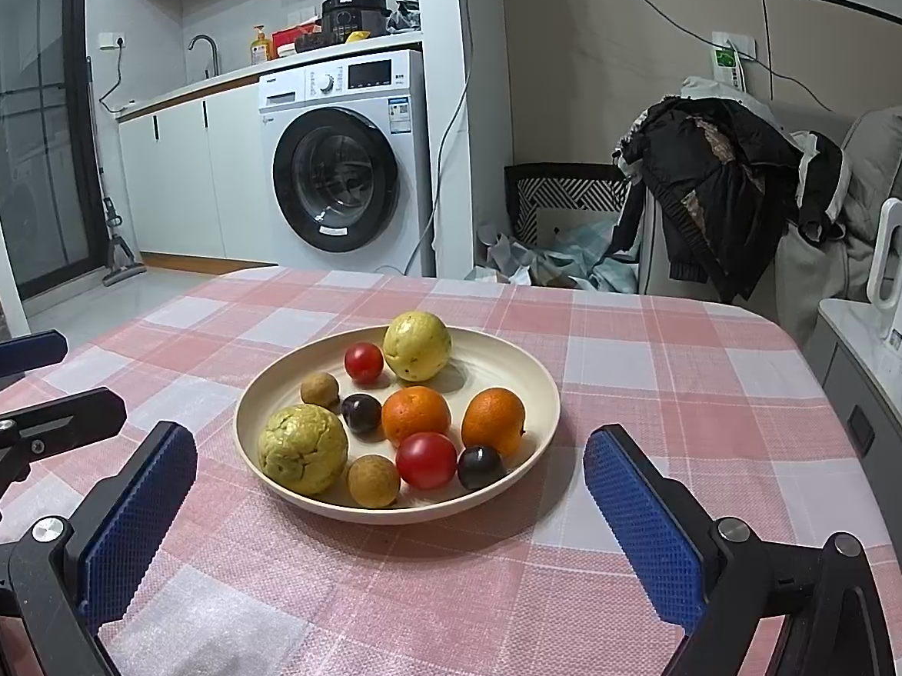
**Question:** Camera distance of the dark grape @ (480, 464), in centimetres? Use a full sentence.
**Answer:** The dark grape @ (480, 464) appears at a camera distance of 21.4 centimetres.

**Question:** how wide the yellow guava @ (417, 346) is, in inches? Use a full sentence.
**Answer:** The yellow guava @ (417, 346) is approximately 1.9 inches in width.

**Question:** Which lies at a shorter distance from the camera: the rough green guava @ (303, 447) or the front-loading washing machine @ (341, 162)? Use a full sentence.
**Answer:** In this photo, of the rough green guava @ (303, 447) and the front-loading washing machine @ (341, 162), the one closer to the camera is the rough green guava.

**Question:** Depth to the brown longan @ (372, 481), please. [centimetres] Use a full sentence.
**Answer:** The brown longan @ (372, 481) is at a depth of 21.2 centimetres.

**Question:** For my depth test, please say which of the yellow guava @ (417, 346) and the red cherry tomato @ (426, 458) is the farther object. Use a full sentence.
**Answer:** When the yellow guava @ (417, 346) and the red cherry tomato @ (426, 458) are compared by camera distance, the farther is the yellow guava.

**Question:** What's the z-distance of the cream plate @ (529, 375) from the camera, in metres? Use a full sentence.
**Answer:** From the viewpoint of this photo, the cream plate @ (529, 375) is 0.297 metres away.

